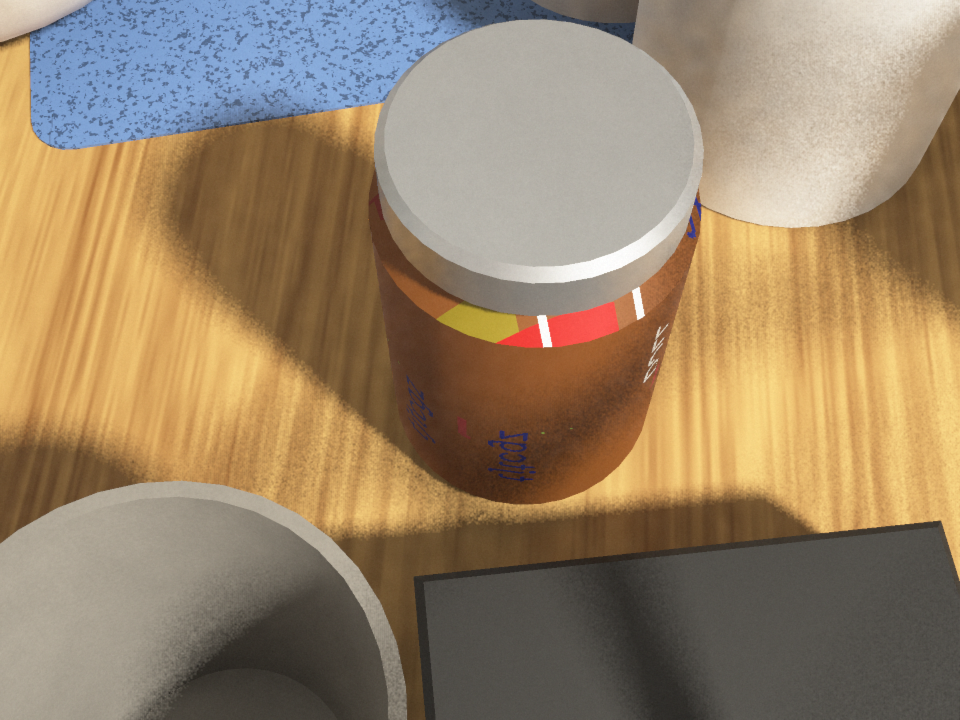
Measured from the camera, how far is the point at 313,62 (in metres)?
0.352

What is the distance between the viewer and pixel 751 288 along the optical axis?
0.316 m

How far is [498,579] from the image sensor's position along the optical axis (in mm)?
234

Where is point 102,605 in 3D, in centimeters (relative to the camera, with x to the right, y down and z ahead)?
(-7.3, 4.7, 22.5)

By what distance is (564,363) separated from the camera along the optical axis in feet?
0.710

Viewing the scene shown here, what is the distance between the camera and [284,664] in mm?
258

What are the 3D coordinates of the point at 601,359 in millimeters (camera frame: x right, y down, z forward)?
(23, 0, 219)

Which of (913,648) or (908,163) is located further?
(908,163)

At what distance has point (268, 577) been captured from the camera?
0.732 ft

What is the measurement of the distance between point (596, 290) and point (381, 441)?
11.0 centimetres

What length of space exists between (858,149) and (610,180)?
11.9 centimetres

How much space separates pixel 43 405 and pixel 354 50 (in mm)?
140

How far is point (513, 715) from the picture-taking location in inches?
8.73

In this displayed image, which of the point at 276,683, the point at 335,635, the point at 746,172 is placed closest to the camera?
the point at 335,635

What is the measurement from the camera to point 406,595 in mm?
277

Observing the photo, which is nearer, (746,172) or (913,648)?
(913,648)

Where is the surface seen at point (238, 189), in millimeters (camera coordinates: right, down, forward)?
(-69, -49, 332)

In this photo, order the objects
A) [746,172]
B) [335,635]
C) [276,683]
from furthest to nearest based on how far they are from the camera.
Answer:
1. [746,172]
2. [276,683]
3. [335,635]

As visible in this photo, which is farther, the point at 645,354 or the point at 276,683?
the point at 276,683

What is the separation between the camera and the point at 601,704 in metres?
0.223

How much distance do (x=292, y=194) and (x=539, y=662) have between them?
0.162 m

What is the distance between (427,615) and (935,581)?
0.102 metres

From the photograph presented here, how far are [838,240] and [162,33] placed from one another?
21.1cm
